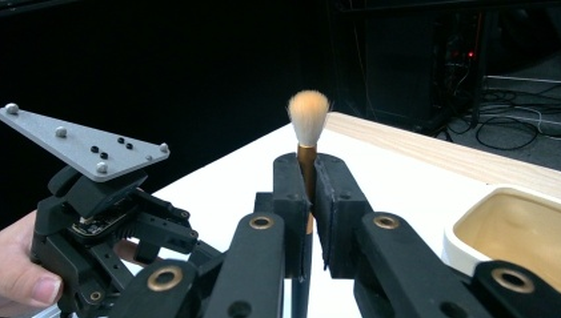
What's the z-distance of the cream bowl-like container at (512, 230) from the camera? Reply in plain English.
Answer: About 23 cm.
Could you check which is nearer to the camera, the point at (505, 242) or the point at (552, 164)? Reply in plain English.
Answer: Looks like the point at (505, 242).
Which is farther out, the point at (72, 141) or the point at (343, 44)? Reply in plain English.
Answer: I'd go with the point at (343, 44).
